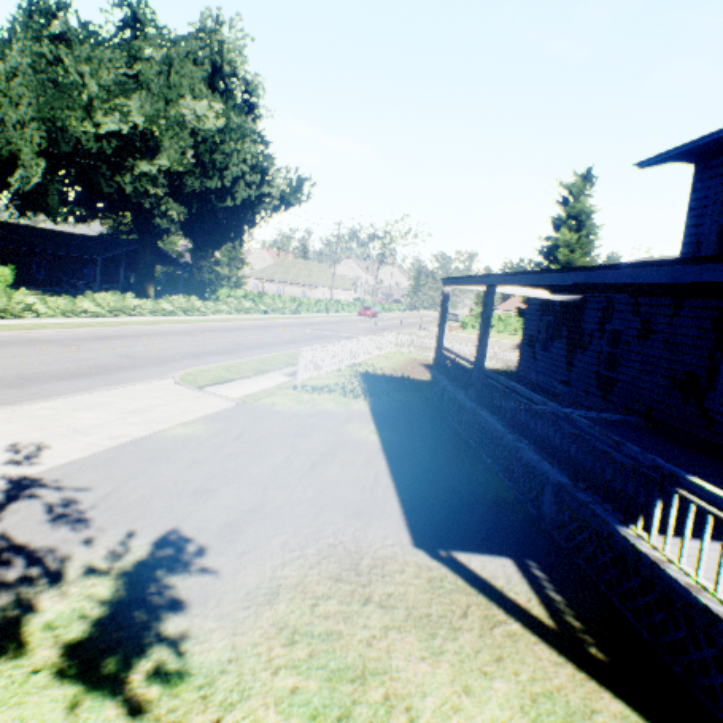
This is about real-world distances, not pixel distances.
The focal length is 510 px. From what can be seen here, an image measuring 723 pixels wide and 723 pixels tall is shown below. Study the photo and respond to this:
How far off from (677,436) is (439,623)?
1014cm

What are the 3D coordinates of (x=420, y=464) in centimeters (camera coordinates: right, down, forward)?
(125, 220, 1132)

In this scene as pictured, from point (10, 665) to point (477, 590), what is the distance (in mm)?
5047

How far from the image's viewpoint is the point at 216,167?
34.0m

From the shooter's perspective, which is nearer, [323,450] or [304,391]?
[323,450]

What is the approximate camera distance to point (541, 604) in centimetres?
669

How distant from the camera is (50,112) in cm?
2690

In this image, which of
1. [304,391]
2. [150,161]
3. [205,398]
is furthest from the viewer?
[150,161]

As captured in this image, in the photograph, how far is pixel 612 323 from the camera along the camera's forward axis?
16.5 m

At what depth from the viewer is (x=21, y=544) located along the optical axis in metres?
6.24

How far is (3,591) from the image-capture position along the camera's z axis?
537cm

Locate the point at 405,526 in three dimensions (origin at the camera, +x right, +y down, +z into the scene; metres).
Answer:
(0.68, 2.56, 8.26)

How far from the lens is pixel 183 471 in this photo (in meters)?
9.12

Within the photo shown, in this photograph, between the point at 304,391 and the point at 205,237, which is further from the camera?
the point at 205,237

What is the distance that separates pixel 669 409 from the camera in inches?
536

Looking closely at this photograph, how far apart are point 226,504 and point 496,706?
467 cm

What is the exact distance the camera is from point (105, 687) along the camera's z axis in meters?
4.45

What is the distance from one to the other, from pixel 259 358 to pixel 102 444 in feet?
40.7

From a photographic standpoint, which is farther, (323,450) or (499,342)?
(499,342)

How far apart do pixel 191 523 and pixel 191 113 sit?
1283 inches

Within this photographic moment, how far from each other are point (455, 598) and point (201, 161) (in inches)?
1392

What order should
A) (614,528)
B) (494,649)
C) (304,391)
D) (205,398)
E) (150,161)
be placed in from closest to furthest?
1. (494,649)
2. (614,528)
3. (205,398)
4. (304,391)
5. (150,161)

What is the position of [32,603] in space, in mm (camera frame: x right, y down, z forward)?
(-3368, 2445, 5283)
